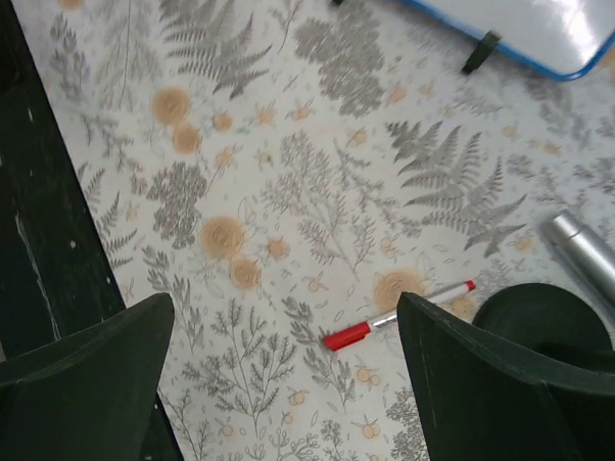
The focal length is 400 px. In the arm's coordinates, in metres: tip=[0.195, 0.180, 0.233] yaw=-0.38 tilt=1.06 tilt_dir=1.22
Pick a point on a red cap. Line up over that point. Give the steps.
Red cap: pixel (352, 334)
Going straight down, the gripper lands at: (300, 316)
Gap right in the picture: about 0.045 m
Gap up in the picture: about -0.016 m
Picture right, in the arm's axes = (cos(yaw), sin(yaw)) = (cos(-0.38), sin(-0.38)) = (0.929, -0.371)
Picture up, in the arm's axes = (-sin(yaw), cos(yaw)) = (0.371, 0.929)
Move = gap right * picture right + gap up * picture up = 0.045 * (0.929, -0.371) + (-0.016) * (0.371, 0.929) = (0.036, -0.032) m
New position = tip + move = (0.195, 0.180) + (0.036, -0.032) = (0.231, 0.148) m
Distance to move = sqrt(0.036^2 + (-0.032)^2) = 0.048 m
Lined up to begin with (within 0.02 m)? 0.048 >= 0.02, so no
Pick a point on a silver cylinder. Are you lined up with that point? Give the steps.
Silver cylinder: pixel (584, 250)
Going straight down, the gripper lands at: (300, 316)
Gap right in the picture: about 0.238 m
Gap up in the picture: about 0.052 m
Picture right, in the arm's axes = (cos(yaw), sin(yaw)) = (cos(-0.38), sin(-0.38)) = (0.929, -0.371)
Picture up, in the arm's axes = (-sin(yaw), cos(yaw)) = (0.371, 0.929)
Move = gap right * picture right + gap up * picture up = 0.238 * (0.929, -0.371) + 0.052 * (0.371, 0.929) = (0.240, -0.040) m
New position = tip + move = (0.195, 0.180) + (0.240, -0.040) = (0.435, 0.140) m
Distance to move = sqrt(0.240^2 + (-0.040)^2) = 0.243 m
Lined up (within 0.02 m)? 0.243 >= 0.02, so no
